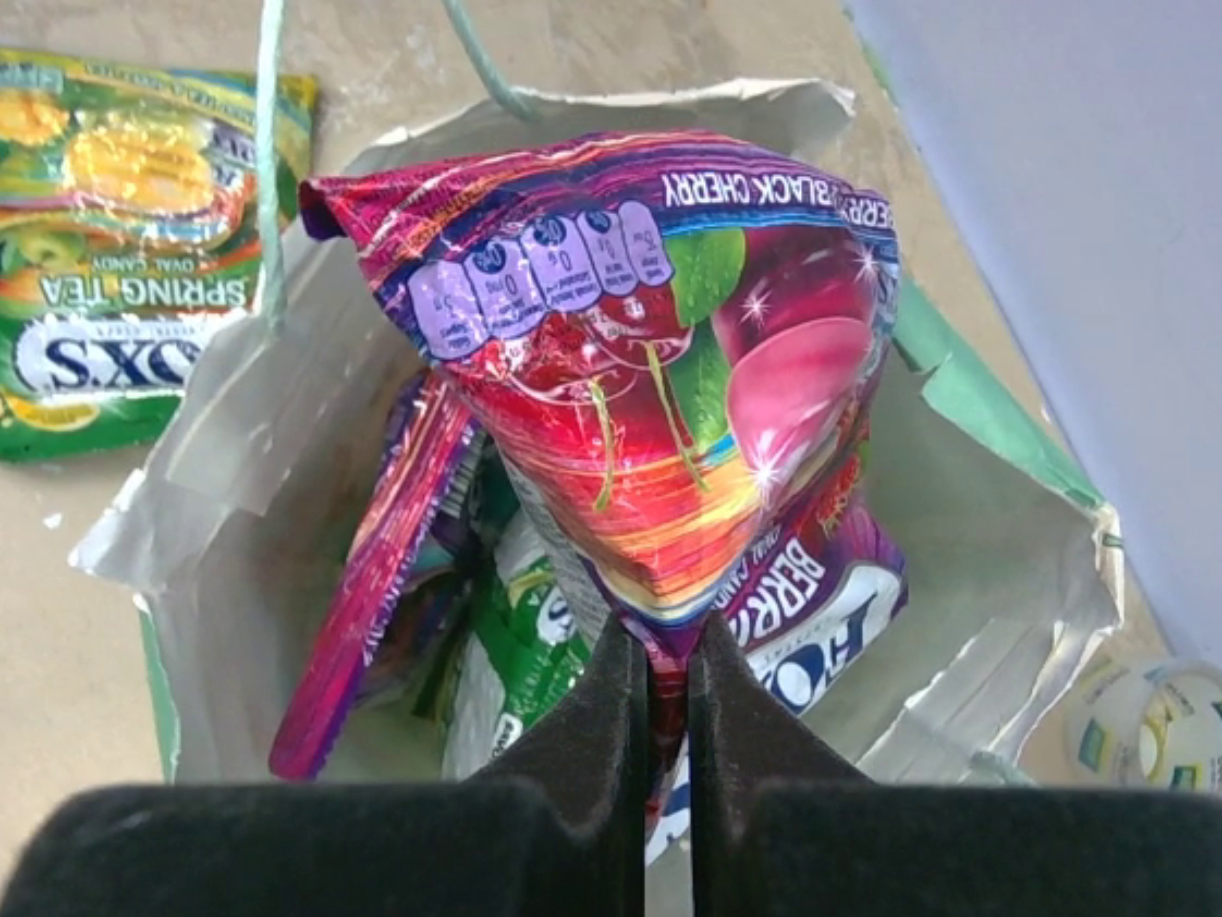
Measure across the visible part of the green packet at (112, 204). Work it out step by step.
True span: about 15.1 cm
Edges: (112, 64), (112, 447)
Span in the image = 447 - 64 = 383 px
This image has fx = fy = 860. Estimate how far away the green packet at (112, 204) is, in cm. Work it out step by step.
Distance = focal length * true span / span in the image = 860 * 15.1 / 383 = 33.9 cm
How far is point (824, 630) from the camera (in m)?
0.175
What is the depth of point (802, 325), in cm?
12.6
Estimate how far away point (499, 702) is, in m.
0.227
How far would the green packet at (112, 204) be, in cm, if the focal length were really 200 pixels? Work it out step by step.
Distance = focal length * true span / span in the image = 200 * 15.1 / 383 = 7.9 cm
